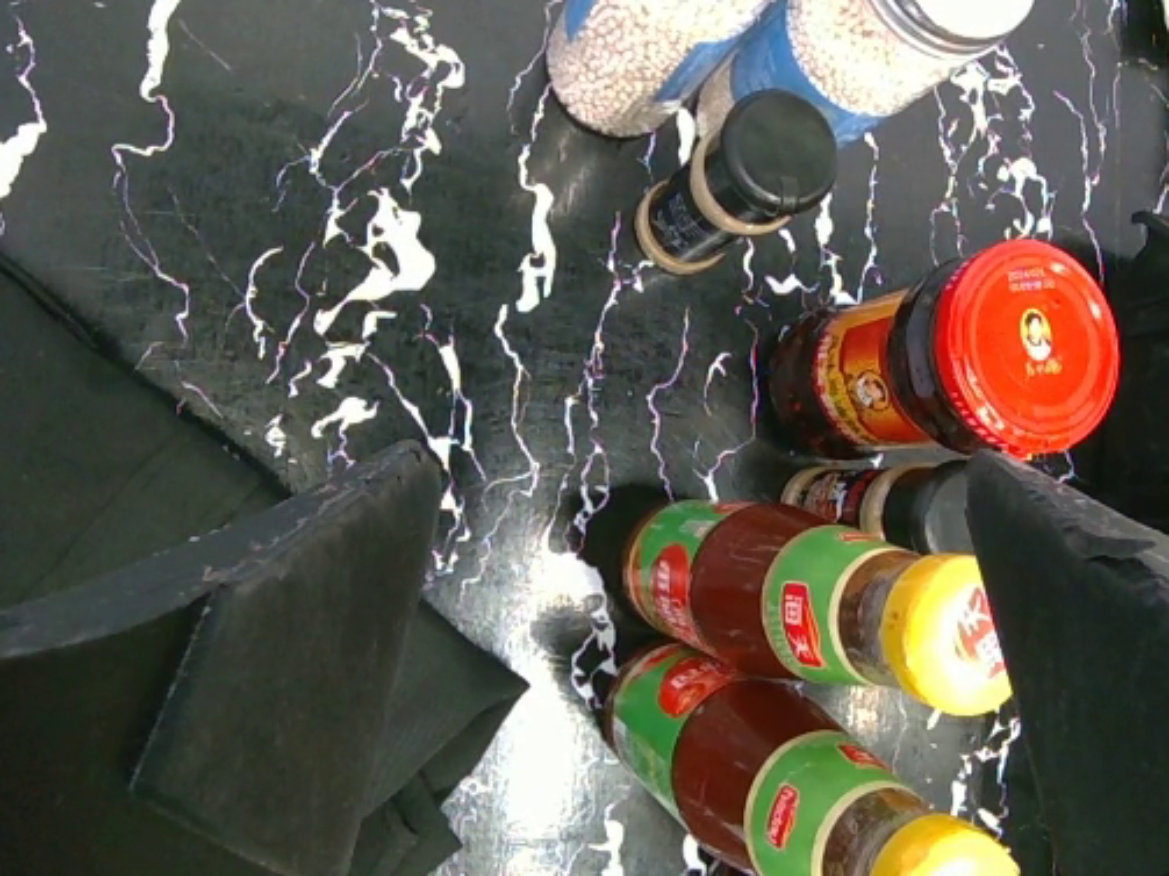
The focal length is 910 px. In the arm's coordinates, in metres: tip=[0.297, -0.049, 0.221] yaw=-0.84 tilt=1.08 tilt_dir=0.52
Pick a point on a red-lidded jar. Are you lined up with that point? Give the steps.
Red-lidded jar: at (998, 354)
Spot straight below the gripper: (501, 488)
Gap right in the image ≈ 0.122 m
Gap up in the image ≈ 0.040 m
Image right, in the arm's axes = (cos(yaw), sin(yaw)) = (cos(-0.84), sin(-0.84)) = (0.667, -0.745)
Image up, in the arm's axes = (-sin(yaw), cos(yaw)) = (0.745, 0.667)
Move = gap right × image right + gap up × image up = 0.122 × (0.667, -0.745) + 0.040 × (0.745, 0.667) = (0.111, -0.064) m
Goal = tip + move = (0.297, -0.049) + (0.111, -0.064) = (0.408, -0.113) m
Length of the move = √(0.111² + (-0.064)²) = 0.128 m
Lined up (within 0.02 m)? 0.128 ≥ 0.02, so no
